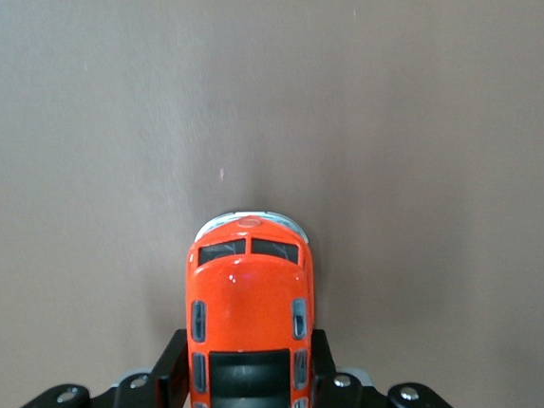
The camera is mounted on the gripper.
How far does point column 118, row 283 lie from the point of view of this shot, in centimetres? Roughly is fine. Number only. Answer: 16
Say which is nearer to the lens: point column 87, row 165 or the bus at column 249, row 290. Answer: bus at column 249, row 290
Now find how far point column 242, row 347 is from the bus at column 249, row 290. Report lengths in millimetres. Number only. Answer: 19
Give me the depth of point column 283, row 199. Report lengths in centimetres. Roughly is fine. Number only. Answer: 16
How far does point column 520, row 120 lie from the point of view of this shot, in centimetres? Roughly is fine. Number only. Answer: 16
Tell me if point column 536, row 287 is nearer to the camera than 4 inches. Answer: No.
